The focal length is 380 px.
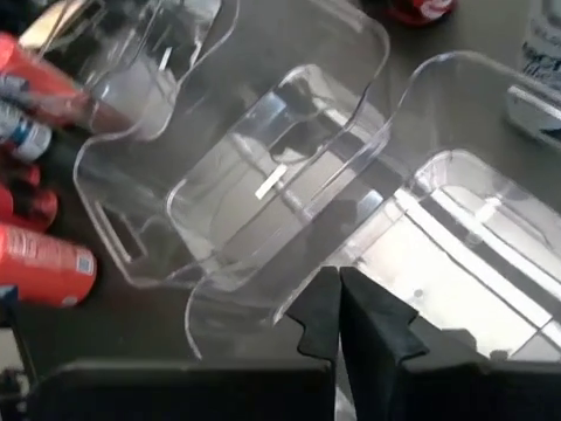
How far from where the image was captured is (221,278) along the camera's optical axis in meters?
0.357

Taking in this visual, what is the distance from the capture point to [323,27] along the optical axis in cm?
41.8

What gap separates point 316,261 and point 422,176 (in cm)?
11.9

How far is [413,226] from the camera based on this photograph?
0.986 feet

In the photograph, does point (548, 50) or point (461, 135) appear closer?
point (548, 50)

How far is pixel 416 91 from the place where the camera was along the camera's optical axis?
1.121 ft

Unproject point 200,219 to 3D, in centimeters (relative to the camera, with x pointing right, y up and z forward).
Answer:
(-8.3, -0.9, 39.3)

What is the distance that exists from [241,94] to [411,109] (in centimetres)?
19.7

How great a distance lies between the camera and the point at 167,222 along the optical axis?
0.409 metres

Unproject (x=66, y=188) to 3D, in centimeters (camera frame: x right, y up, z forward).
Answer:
(-28.0, 2.8, 50.0)

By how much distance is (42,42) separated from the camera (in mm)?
608

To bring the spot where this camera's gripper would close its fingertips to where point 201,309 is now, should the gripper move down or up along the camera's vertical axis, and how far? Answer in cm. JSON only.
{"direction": "down", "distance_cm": 7.3}

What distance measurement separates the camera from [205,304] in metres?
0.354

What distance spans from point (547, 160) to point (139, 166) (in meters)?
0.416

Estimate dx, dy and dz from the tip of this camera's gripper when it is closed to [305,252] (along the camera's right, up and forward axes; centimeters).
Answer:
(0.6, -1.8, 22.5)

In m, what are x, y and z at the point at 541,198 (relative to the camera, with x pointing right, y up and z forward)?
(0.200, 0.009, 0.268)

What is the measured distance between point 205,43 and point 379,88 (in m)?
0.253

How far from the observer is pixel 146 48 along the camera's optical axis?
53.5 centimetres

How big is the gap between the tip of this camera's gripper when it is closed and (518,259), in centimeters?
22.1

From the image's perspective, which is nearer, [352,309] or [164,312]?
[352,309]

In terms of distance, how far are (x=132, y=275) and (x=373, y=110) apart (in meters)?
0.258

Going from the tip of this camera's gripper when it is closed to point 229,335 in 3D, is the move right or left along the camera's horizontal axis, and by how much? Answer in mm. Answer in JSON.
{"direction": "left", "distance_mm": 61}

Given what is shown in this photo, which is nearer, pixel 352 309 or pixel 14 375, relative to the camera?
pixel 352 309

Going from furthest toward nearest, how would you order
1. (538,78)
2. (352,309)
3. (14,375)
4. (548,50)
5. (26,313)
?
(26,313) → (14,375) → (538,78) → (548,50) → (352,309)

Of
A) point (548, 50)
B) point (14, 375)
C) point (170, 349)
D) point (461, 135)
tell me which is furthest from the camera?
point (14, 375)

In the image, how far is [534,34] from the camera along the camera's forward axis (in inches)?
8.67

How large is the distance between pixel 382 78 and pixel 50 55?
510 mm
